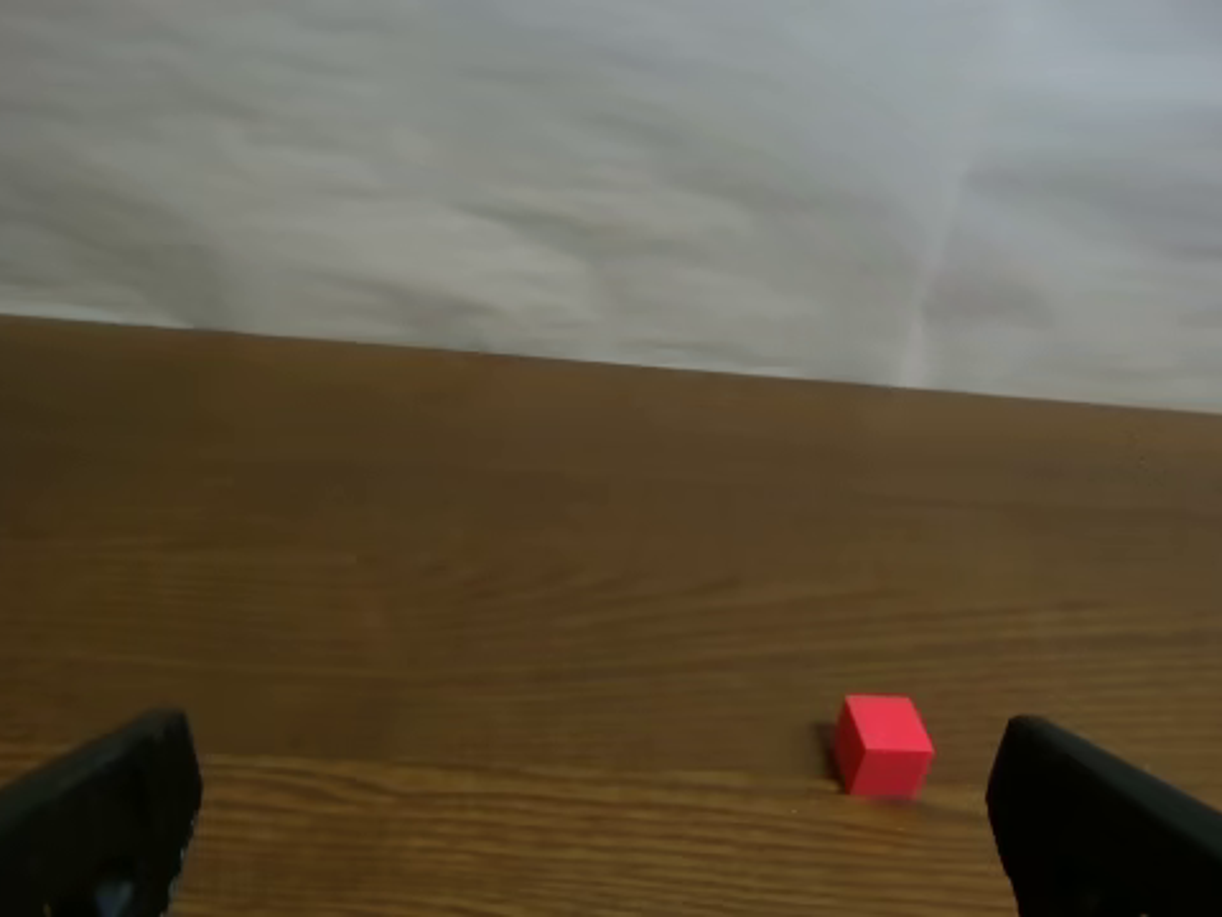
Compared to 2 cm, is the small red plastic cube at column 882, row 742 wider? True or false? true
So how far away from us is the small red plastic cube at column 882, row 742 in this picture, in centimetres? 30.2 cm
